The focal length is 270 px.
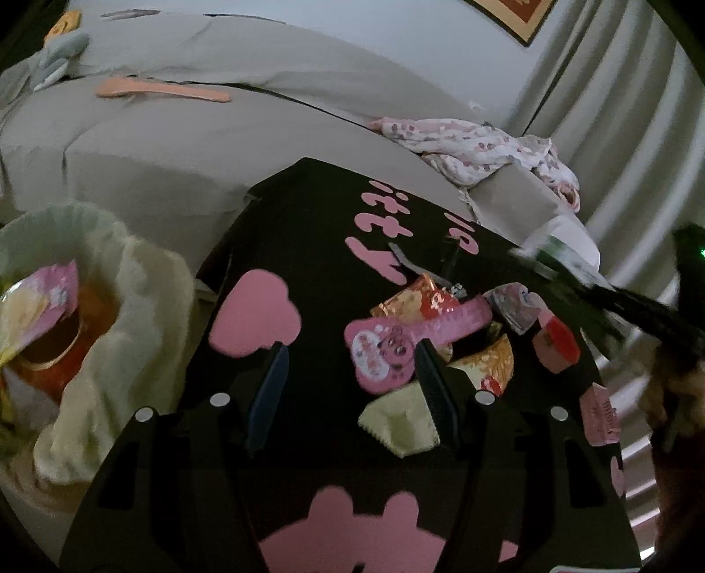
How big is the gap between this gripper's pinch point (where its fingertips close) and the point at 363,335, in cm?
4.1

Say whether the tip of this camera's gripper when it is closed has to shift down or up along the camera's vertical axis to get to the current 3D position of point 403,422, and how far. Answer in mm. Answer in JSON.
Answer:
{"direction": "down", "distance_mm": 43}

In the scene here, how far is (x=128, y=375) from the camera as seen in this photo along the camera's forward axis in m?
0.095

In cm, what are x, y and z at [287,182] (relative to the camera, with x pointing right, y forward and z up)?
(-8.0, 32.1, 12.5)

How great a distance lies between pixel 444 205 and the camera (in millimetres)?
584

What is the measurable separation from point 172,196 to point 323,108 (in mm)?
642

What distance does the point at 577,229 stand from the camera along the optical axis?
1.547 ft

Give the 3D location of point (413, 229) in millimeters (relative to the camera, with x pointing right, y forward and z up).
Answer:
(82, 338, 67)

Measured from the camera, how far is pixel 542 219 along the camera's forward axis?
510 mm

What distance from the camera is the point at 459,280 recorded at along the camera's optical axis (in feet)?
0.973

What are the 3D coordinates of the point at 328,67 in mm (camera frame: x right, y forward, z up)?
(-74, 699, 721)

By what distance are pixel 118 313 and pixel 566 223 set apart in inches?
29.06

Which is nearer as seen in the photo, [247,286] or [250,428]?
[250,428]

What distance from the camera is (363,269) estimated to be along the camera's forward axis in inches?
9.71

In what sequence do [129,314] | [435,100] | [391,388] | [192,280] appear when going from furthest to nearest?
1. [435,100]
2. [192,280]
3. [391,388]
4. [129,314]

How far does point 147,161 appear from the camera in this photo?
32.3 centimetres

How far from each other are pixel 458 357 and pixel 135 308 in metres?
0.238

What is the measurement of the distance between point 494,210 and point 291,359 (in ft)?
2.437

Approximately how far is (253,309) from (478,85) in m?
1.339

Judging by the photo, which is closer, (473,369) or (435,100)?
(473,369)

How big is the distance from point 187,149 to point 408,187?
449 mm

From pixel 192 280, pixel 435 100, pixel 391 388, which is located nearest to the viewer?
pixel 391 388

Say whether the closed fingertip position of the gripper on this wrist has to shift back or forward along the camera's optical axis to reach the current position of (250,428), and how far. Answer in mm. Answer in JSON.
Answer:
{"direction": "back", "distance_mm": 63}

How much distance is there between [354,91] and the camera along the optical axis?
75.8cm

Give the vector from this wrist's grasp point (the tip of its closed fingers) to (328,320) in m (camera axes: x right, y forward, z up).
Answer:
(-0.016, 0.063, 0.007)

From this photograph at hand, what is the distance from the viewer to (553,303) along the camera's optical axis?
0.374m
